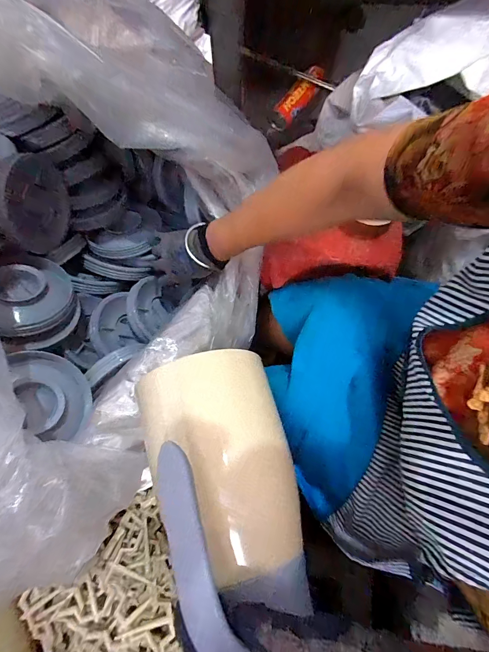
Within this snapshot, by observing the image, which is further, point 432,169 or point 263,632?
point 432,169

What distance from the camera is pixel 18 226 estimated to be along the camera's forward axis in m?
0.472

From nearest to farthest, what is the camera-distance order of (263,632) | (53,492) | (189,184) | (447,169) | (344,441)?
(263,632) < (447,169) < (53,492) < (344,441) < (189,184)

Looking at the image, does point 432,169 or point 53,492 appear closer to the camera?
point 432,169

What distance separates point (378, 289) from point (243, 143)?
292 mm

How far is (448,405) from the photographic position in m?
0.258

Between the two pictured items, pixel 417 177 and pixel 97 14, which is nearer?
pixel 417 177

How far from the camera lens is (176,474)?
0.752ft

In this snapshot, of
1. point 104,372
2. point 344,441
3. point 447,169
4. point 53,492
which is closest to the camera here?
point 447,169

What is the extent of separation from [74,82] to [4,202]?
195 millimetres

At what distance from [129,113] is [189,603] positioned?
487 millimetres

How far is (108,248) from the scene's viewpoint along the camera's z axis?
580 mm

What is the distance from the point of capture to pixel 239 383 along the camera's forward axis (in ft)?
1.015

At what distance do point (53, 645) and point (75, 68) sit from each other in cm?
67.8

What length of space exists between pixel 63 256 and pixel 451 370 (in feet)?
1.806

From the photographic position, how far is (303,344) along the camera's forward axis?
425 mm

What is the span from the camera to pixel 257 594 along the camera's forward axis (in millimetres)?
234

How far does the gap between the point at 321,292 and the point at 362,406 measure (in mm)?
153

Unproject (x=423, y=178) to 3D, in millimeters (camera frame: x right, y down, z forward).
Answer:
(142, -118, 265)

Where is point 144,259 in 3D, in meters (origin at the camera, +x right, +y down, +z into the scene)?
(-0.183, -0.122, 0.603)

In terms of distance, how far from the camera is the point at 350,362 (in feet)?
1.349

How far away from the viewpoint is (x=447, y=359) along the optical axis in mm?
263

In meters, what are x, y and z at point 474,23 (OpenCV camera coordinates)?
(0.336, -0.441, 0.488)
